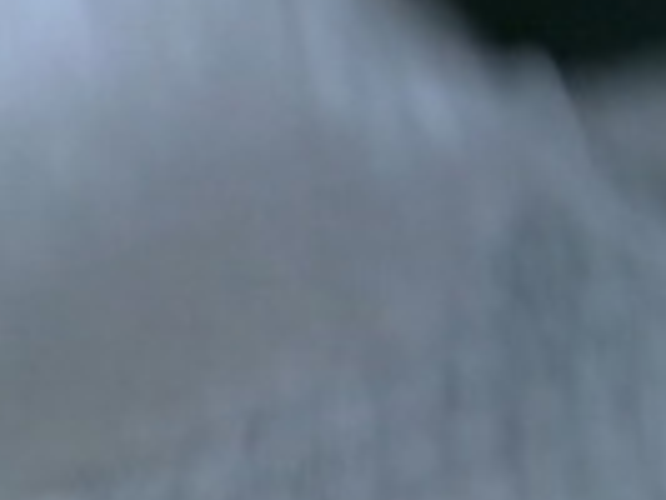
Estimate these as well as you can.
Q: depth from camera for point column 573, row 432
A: Roughly 58 mm
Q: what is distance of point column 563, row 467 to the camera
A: Roughly 58 mm
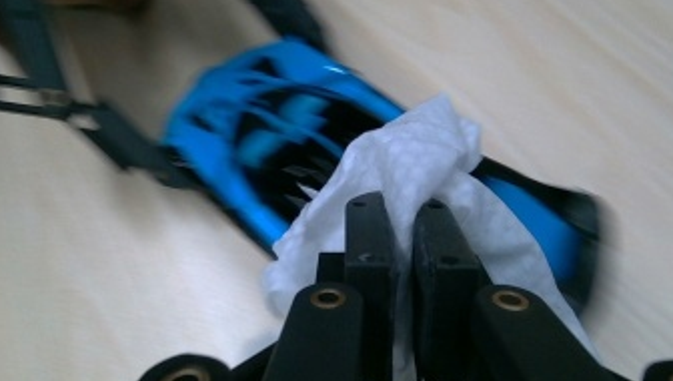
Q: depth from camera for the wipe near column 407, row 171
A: Roughly 100 mm
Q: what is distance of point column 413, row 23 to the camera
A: Roughly 191 mm
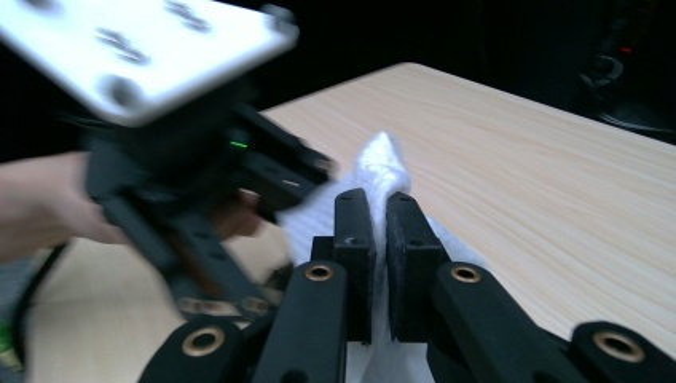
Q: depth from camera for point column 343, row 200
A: Roughly 96 mm
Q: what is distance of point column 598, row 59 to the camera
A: Roughly 1272 mm
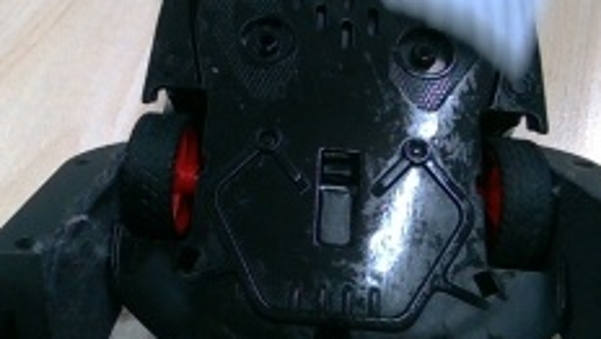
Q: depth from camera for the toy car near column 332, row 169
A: Roughly 78 mm
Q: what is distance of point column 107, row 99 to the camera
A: Roughly 133 mm
